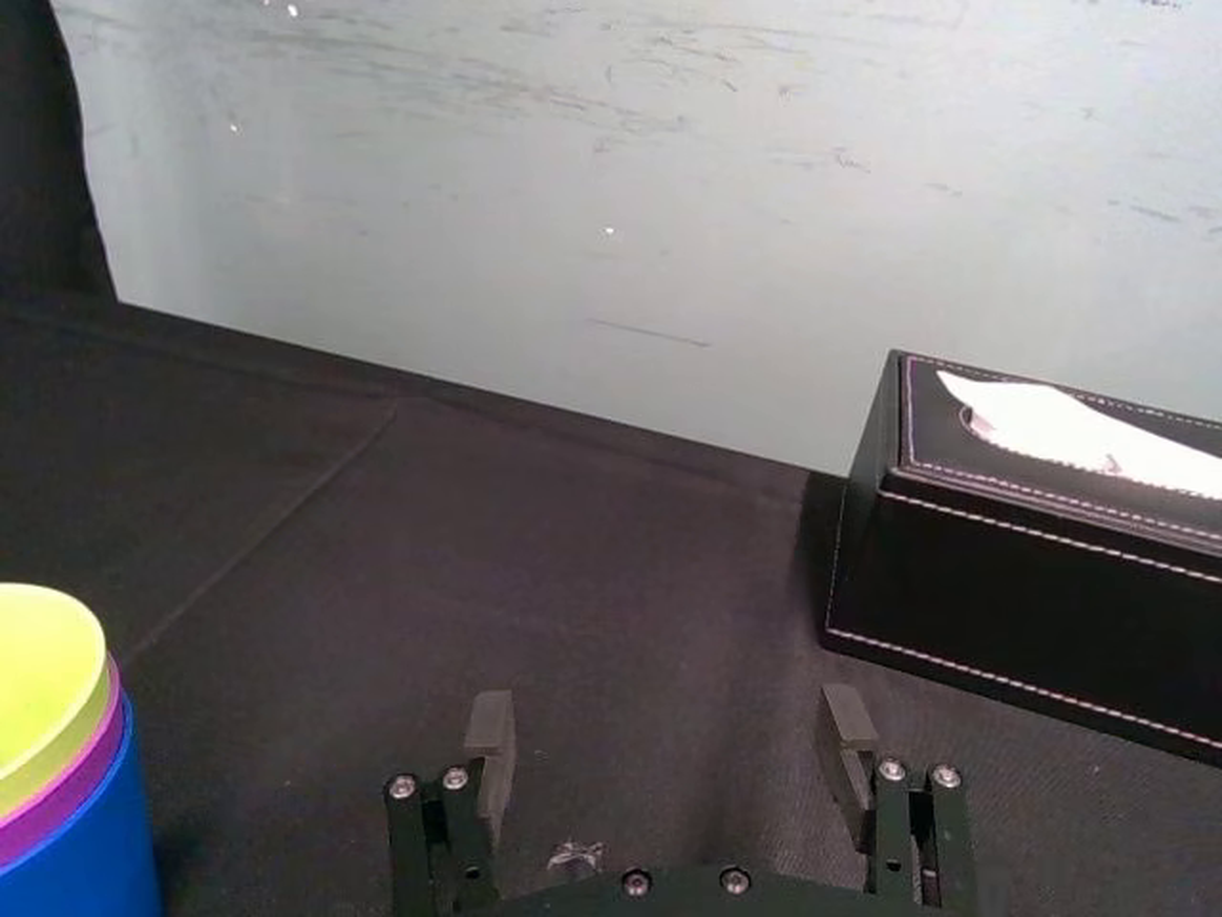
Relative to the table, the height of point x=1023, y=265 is 8 cm.
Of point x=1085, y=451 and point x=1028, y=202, point x=1085, y=451 is lower.
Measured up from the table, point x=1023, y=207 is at 12 cm.
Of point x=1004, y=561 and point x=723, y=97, point x=723, y=97 is higher.
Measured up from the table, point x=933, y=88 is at 19 cm.
